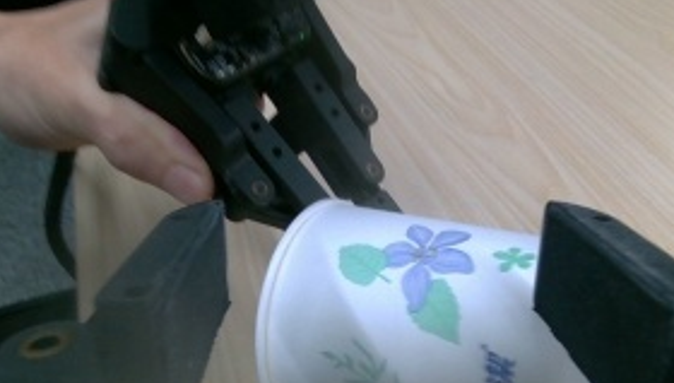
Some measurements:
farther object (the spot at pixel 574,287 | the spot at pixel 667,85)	spot at pixel 667,85
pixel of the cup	429,350
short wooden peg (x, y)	no short wooden peg in view
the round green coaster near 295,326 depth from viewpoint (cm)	no round green coaster visible
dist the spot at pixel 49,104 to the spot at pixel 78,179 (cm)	16.7
